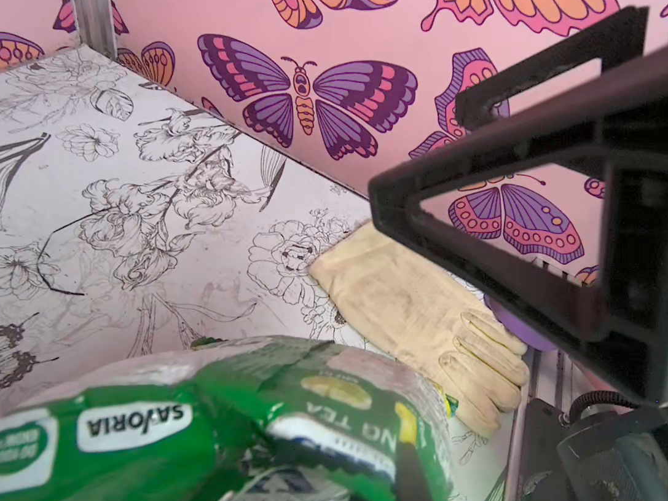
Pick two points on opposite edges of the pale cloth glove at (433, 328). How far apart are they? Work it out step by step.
True size ≈ 24.7 cm
Edge pixels: (336, 244), (518, 402)
Size in the image = sqrt((518 - 336)^2 + (402 - 244)^2) = 241 px
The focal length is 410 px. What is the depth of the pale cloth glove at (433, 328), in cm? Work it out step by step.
Distance = focal length * true size / size in the image = 410 * 24.7 / 241 = 42.0 cm
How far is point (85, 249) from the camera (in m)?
0.39
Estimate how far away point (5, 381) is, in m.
0.30
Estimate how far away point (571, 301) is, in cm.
10.6
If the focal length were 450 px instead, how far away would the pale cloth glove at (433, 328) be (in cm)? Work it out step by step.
Distance = focal length * true size / size in the image = 450 * 24.7 / 241 = 46.1 cm
